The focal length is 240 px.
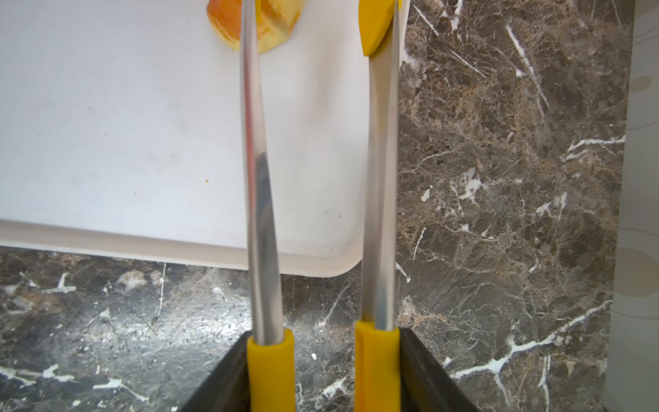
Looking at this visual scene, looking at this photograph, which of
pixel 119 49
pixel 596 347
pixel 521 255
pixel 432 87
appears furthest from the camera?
pixel 596 347

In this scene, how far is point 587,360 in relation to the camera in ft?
0.858

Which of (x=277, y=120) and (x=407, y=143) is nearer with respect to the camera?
(x=277, y=120)

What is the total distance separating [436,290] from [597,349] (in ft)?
0.749

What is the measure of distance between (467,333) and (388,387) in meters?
0.188

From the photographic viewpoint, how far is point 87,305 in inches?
5.48

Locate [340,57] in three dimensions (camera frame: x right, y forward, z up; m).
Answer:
(0.008, 0.173, 0.101)

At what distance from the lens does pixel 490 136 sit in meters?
0.216

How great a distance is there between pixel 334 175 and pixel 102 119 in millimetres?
143

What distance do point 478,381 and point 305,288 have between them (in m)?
0.190

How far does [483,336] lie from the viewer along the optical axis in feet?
0.726

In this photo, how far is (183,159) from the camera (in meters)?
0.148

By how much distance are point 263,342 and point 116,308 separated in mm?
135

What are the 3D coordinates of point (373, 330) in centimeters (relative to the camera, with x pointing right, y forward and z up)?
(1.4, 7.7, -3.8)

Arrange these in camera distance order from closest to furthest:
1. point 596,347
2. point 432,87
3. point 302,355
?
point 302,355 → point 432,87 → point 596,347

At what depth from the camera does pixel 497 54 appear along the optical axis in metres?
0.216

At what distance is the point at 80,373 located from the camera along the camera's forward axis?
14.0 cm

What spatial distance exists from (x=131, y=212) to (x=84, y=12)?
10.7cm

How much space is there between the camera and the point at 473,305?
21.7 centimetres

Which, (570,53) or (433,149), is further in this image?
(570,53)

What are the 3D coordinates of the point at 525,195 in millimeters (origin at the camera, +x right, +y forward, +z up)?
(189, 230, 10)

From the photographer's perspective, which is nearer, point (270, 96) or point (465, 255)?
point (270, 96)

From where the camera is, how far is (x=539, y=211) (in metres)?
0.235
